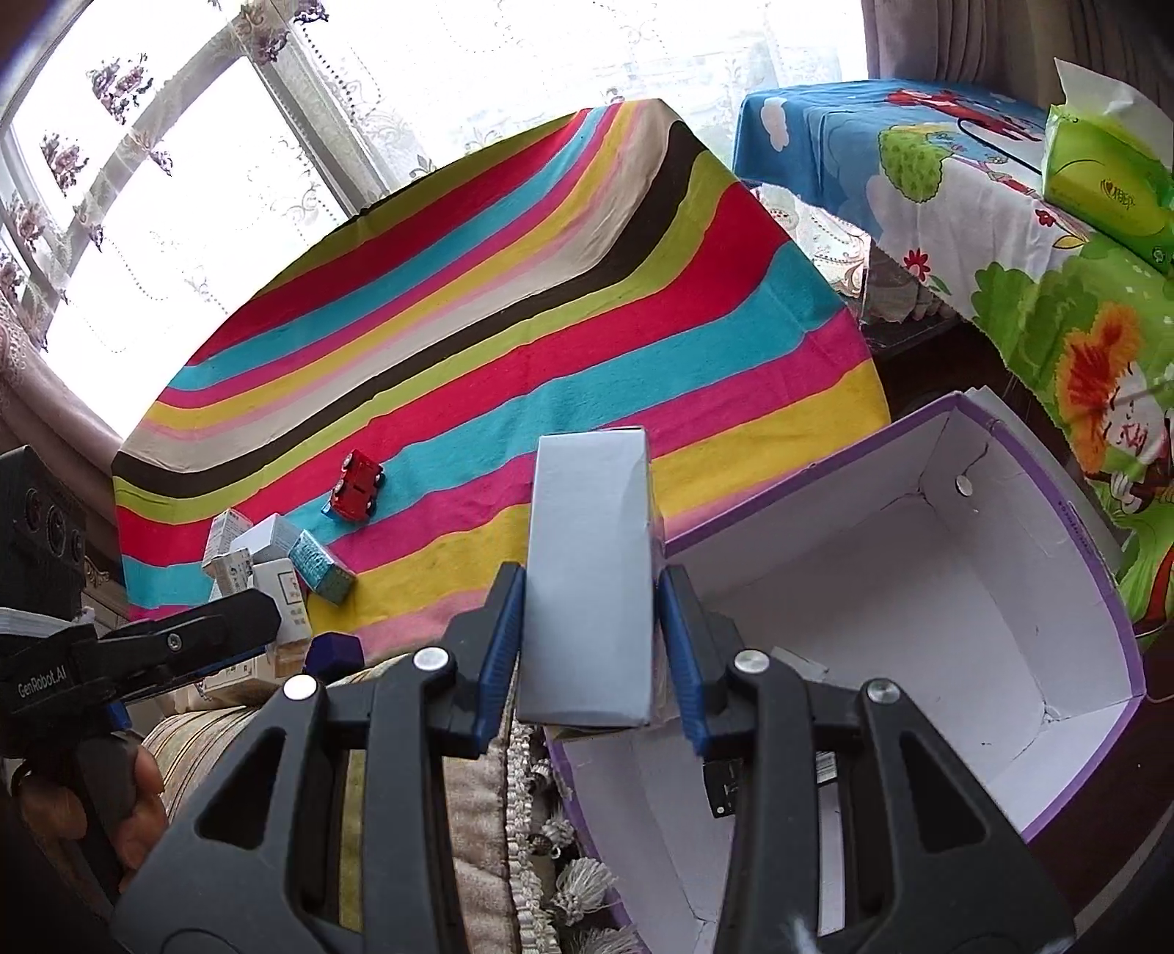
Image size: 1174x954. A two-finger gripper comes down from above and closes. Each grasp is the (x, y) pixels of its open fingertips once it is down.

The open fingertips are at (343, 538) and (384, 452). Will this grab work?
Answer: Yes

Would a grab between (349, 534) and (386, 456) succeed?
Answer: Yes

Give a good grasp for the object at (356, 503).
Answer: [[345, 530], [383, 459]]

